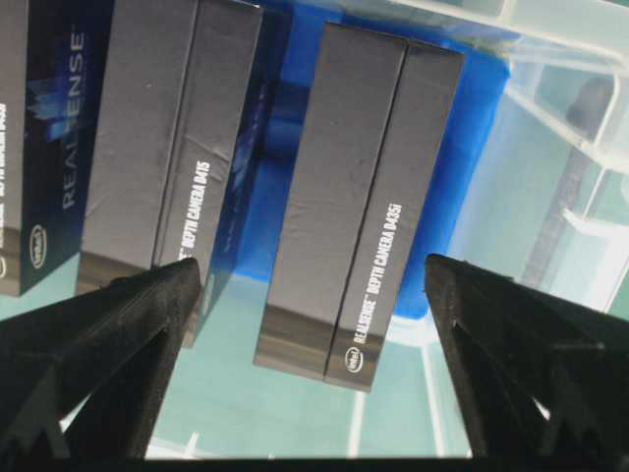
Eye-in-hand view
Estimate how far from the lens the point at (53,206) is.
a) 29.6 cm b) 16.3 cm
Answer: a
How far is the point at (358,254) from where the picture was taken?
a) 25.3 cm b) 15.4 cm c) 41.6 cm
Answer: a
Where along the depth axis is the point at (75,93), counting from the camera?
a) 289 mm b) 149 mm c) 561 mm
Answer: a
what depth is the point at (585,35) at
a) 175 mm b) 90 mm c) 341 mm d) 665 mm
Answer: a
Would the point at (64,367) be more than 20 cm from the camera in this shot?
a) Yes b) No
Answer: b
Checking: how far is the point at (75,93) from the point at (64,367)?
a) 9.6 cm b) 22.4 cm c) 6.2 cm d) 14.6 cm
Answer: b
